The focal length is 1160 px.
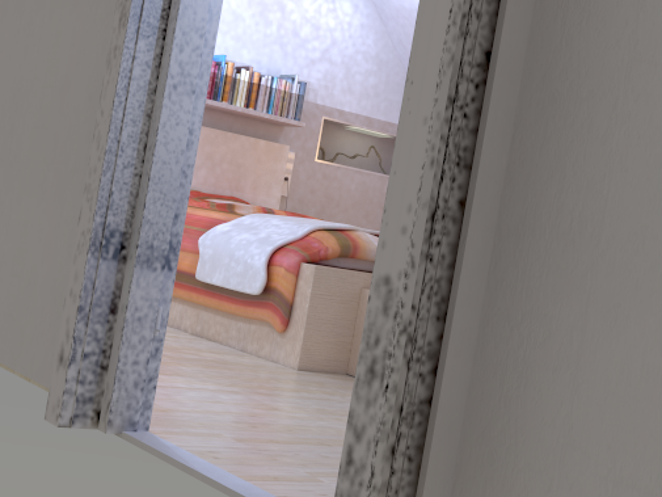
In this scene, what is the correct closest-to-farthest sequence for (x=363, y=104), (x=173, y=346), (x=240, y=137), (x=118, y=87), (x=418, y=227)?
(x=418, y=227) < (x=118, y=87) < (x=173, y=346) < (x=240, y=137) < (x=363, y=104)

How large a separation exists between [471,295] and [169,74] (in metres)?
0.95

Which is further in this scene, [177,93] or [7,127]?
[7,127]

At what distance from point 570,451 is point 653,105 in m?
0.45

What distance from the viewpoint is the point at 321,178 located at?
25.0 ft

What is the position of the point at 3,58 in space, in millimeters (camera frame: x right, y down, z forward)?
(-938, -544, 3304)

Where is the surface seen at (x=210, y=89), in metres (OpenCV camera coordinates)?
(-0.71, -0.94, 6.84)

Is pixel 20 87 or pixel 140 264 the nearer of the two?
pixel 140 264

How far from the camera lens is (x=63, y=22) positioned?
2.99m

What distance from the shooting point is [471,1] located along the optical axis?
63.9 inches

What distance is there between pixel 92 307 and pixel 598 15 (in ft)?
3.95

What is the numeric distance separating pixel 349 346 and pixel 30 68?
4.97 feet

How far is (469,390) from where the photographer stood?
5.41ft

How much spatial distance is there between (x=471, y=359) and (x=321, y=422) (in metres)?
1.29

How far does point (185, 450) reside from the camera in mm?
2260

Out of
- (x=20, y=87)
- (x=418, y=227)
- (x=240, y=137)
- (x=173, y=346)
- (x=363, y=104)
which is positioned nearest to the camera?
(x=418, y=227)

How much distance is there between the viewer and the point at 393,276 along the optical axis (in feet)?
5.07

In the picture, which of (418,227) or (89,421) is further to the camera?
(89,421)

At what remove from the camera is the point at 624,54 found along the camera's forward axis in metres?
1.51

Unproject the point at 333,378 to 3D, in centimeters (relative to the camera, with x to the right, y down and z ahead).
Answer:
(1, 43, 388)

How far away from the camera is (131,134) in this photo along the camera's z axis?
7.60ft

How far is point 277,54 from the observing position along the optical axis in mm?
7324

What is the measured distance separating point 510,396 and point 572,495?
164 millimetres
